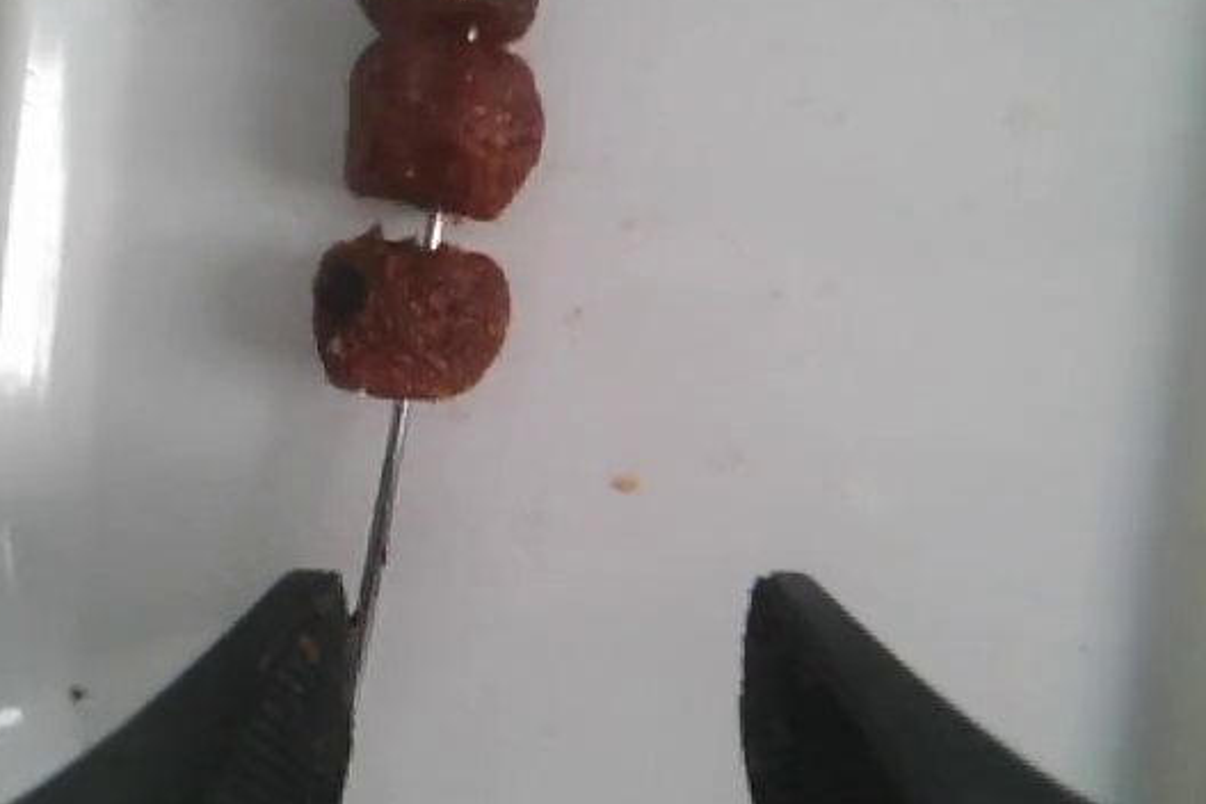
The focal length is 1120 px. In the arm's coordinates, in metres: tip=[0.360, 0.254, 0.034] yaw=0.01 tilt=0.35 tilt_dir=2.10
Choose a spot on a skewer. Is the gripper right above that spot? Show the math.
Skewer: at (378, 544)
Going straight down, the gripper lands at: (591, 543)
Error right in the picture ≈ -0.032 m
Error up in the picture ≈ -0.002 m
Picture right, in the arm's axes = (cos(yaw), sin(yaw)) = (cos(0.01), sin(0.01)) = (1.000, 0.010)
Picture up, in the arm's axes = (-sin(yaw), cos(yaw)) = (-0.010, 1.000)
Move = error right × picture right + error up × picture up = -0.032 × (1.000, 0.010) + (-0.002) × (-0.010, 1.000) = (-0.032, -0.002) m
Goal = tip + move = (0.360, 0.254) + (-0.032, -0.002) = (0.328, 0.252) m
Distance to move = √((-0.032)² + (-0.002)²) = 0.032 m
Lined up (within 0.02 m)? 0.032 ≥ 0.02, so no
